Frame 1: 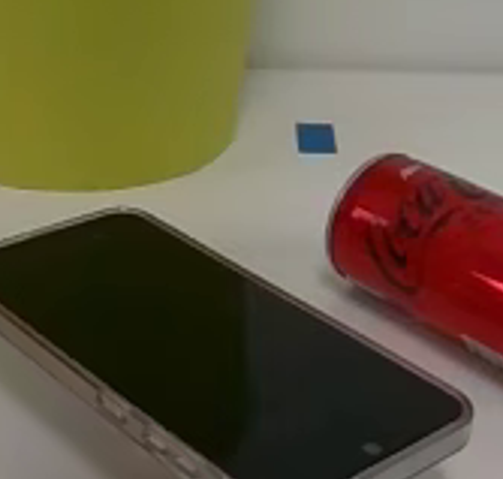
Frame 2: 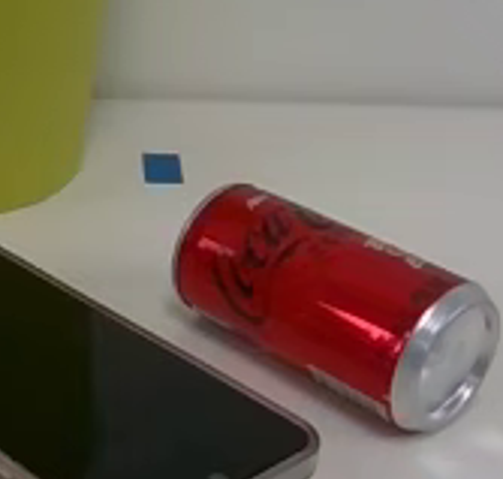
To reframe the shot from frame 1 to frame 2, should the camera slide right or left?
right

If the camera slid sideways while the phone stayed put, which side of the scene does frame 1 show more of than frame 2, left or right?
left

